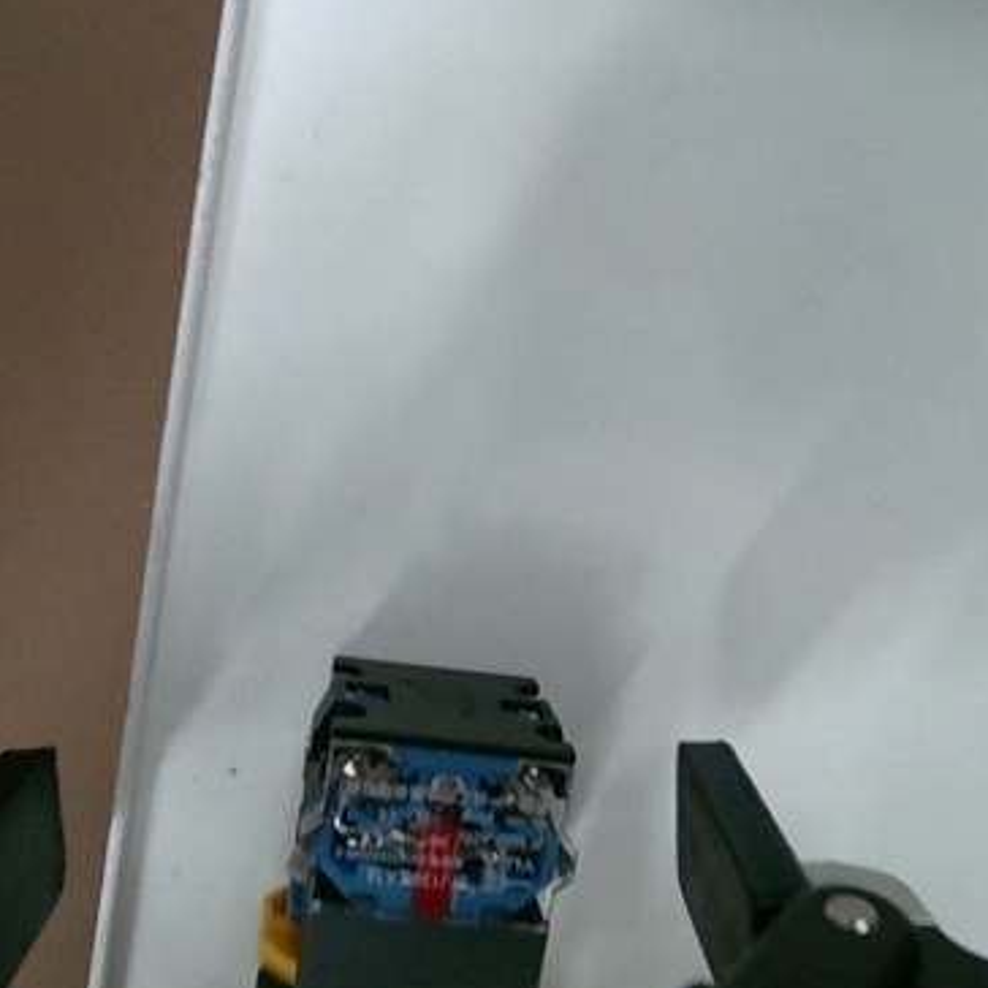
### Relative to my fingertips, how far to the side is the button at (432, 856)? Use mm. Count right as positive.
+10

### How far is the button at (432, 856) from me, looking through this camera? Use mm.
138

